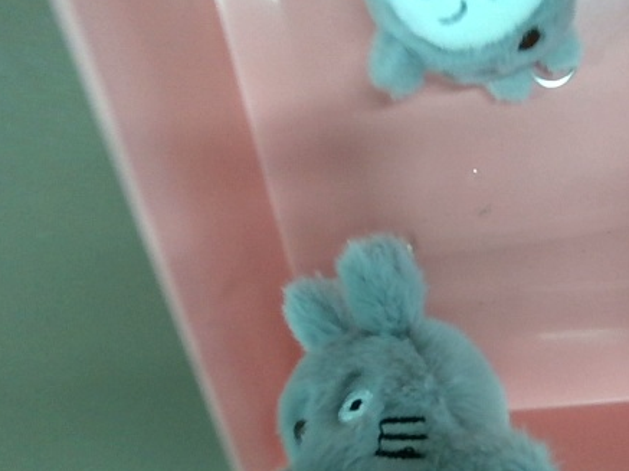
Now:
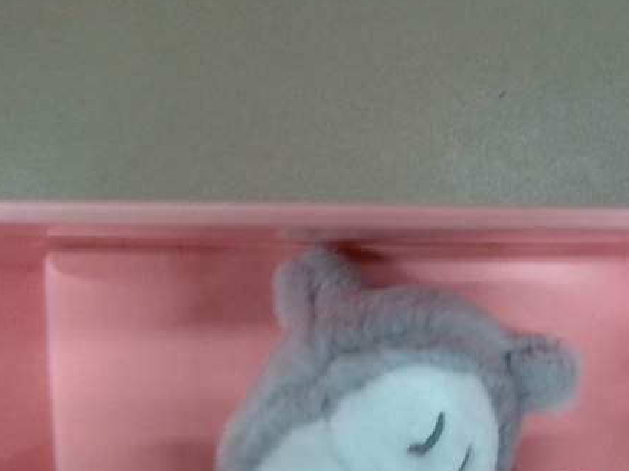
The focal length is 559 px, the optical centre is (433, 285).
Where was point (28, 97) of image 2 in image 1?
out of view
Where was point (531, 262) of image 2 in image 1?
out of view
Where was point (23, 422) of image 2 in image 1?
[205, 23]
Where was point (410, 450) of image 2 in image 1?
out of view
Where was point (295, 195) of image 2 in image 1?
out of view
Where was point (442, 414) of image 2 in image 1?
out of view
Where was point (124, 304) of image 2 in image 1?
out of view
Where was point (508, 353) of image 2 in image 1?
out of view
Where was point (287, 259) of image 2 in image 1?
out of view
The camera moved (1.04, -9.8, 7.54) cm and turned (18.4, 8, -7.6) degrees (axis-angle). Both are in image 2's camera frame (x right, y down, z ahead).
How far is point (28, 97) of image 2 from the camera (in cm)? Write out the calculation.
In image 1: out of view, so can't triangulate
Estimated depth ~ 18.8 cm
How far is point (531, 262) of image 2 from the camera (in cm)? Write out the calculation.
In image 1: out of view, so can't triangulate
Estimated depth ~ 19.6 cm
